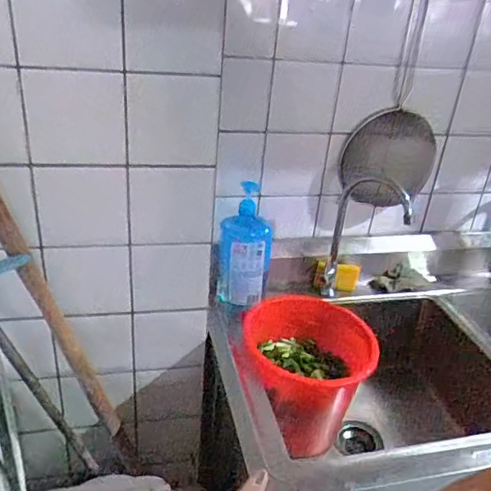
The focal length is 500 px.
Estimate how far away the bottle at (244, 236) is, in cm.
107.6
